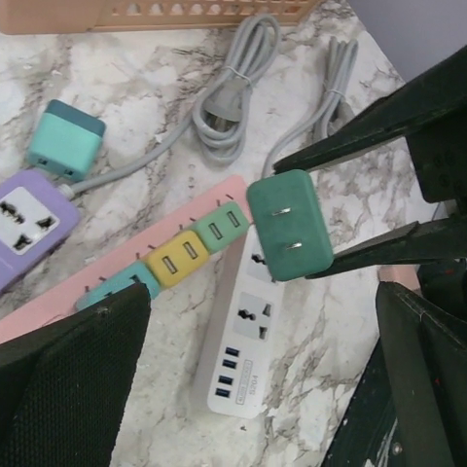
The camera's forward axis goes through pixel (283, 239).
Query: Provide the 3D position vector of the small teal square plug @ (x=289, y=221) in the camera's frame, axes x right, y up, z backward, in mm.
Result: (2, 7, -163)
